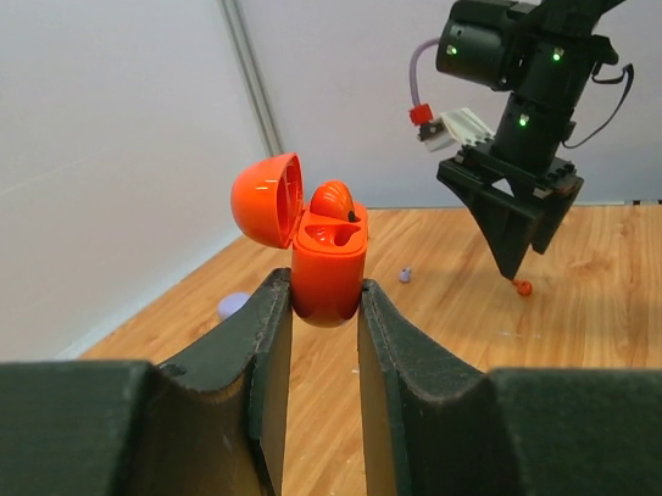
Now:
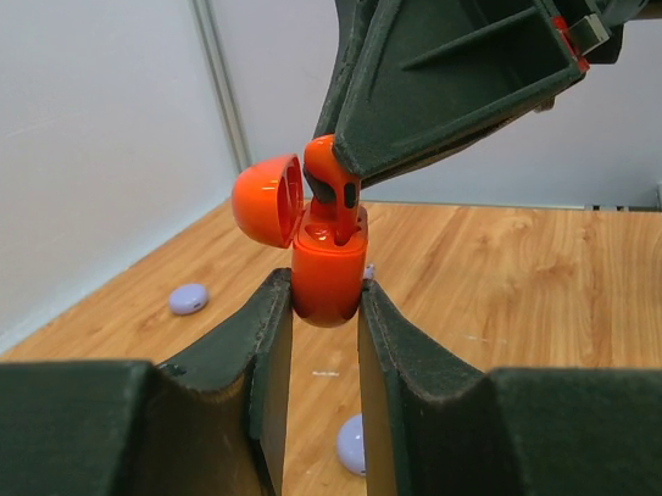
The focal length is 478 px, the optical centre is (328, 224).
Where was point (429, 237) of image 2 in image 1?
[465, 239]
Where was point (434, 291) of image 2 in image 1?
[469, 291]
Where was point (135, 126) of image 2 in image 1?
[182, 148]
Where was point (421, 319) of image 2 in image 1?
[456, 318]
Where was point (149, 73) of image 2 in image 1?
[193, 99]
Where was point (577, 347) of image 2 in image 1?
[612, 340]
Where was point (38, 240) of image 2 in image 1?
[99, 258]
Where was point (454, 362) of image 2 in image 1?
on the gripper
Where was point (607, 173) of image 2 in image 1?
[647, 167]
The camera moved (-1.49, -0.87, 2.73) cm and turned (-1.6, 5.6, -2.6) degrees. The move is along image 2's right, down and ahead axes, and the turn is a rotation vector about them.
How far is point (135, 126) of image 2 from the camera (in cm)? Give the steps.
Same point in image 1: (182, 148)
Lens distortion: small
Without the rotation = (182, 148) rotated by (1.6, -5.6, 2.6) degrees = (132, 123)
Parallax in x = 132 - 135 = -3 px, too small to triangulate
Depth by eye ≈ 77.5 cm
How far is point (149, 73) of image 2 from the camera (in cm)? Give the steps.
Same point in image 1: (193, 99)
Lens distortion: small
Without the rotation = (193, 99) rotated by (1.6, -5.6, 2.6) degrees = (146, 73)
Parallax in x = 146 - 149 = -3 px, too small to triangulate
Depth by eye ≈ 79.1 cm
